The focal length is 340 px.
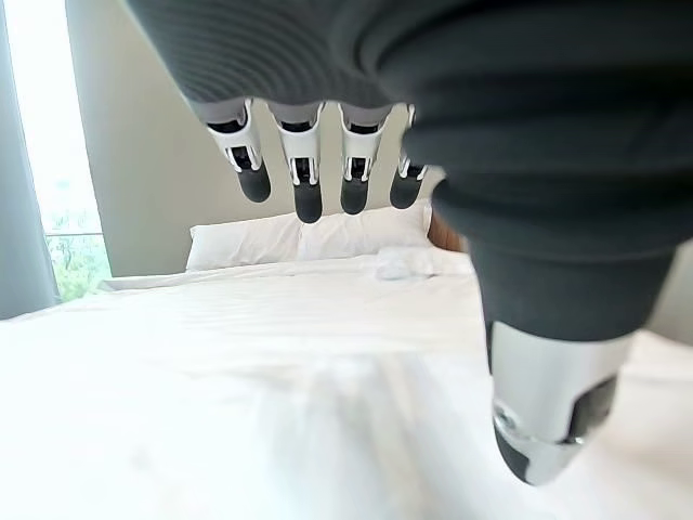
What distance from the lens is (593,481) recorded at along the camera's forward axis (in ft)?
0.580

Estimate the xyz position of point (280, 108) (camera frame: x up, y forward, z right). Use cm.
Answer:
(6.3, 12.6, -2.7)

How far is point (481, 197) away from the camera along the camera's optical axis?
61 mm

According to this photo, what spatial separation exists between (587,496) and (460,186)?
0.190 m

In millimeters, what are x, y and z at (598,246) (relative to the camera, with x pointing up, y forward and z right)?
(5, 53, 38)

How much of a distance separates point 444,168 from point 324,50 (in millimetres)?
33

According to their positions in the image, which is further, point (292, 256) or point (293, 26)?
point (292, 256)

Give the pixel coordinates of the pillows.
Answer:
(314, 236)

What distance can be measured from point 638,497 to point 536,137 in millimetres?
209

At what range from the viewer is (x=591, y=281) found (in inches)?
2.34

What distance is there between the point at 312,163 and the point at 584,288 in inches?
5.43

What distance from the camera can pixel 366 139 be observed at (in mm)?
148

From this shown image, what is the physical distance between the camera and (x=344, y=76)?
72 millimetres

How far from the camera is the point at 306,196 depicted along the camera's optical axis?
0.180 meters

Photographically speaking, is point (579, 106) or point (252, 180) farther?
point (252, 180)

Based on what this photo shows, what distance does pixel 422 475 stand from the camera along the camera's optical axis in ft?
0.608

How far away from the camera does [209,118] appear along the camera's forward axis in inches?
4.32

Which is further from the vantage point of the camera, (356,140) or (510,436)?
(356,140)
